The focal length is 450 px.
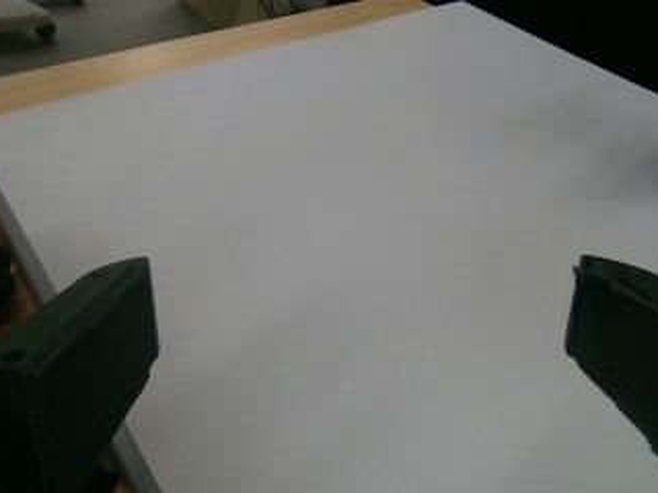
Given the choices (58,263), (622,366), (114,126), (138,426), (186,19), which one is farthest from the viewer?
(186,19)

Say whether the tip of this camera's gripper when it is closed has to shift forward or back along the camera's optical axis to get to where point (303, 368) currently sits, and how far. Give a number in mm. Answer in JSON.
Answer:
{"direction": "forward", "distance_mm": 114}

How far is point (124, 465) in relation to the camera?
10.2 centimetres

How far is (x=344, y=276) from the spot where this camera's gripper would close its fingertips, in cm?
15.9

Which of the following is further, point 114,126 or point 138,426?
point 114,126

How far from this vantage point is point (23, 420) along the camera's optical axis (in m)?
0.055

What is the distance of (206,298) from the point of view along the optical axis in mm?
246

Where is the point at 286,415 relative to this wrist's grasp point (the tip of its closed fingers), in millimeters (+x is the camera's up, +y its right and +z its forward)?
(-74, -27, 97)

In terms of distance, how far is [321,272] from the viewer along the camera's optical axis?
0.891 feet

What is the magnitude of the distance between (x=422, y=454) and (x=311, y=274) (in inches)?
4.51

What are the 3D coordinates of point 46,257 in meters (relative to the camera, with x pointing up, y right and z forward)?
(-0.007, -0.163, 0.248)

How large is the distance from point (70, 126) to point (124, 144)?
0.154ft

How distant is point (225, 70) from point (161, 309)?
0.877 ft

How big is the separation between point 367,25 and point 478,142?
23.9cm

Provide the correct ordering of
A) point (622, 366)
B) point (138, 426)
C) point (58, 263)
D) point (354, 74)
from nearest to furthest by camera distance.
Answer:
point (622, 366) < point (138, 426) < point (58, 263) < point (354, 74)

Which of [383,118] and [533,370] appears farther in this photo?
[383,118]

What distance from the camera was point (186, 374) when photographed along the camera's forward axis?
216 mm

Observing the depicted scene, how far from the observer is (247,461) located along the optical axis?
194mm

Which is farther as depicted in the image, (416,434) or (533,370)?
(533,370)

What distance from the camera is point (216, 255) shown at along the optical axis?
0.268 m

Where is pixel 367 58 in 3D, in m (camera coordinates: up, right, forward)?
(0.201, 0.040, 0.475)

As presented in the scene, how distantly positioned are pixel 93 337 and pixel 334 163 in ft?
0.957

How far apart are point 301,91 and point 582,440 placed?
340mm

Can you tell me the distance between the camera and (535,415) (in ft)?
0.752

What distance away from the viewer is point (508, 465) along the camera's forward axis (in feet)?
0.690

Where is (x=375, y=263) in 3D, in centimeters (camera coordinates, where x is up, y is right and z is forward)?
(-1.1, 2.9, 28.2)

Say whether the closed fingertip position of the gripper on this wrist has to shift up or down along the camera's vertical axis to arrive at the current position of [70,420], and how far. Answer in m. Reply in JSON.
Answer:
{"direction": "down", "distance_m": 0.018}
